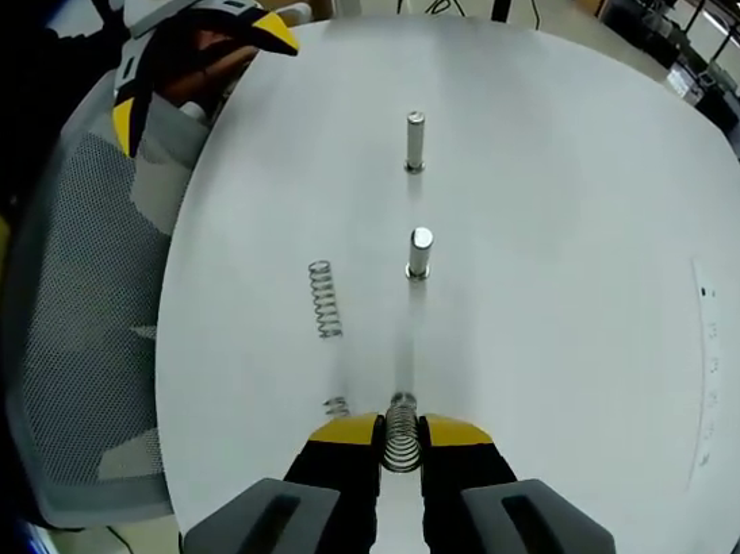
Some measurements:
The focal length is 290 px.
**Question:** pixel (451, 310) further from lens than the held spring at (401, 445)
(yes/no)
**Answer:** Yes

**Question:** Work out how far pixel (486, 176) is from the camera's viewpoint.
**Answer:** Around 21.5 centimetres.

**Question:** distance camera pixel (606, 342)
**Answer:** Its depth is about 16.4 centimetres.

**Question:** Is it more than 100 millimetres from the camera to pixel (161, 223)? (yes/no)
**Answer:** Yes

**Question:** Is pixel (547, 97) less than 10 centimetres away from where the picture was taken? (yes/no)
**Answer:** No

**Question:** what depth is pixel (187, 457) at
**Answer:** Close to 17.5 centimetres.

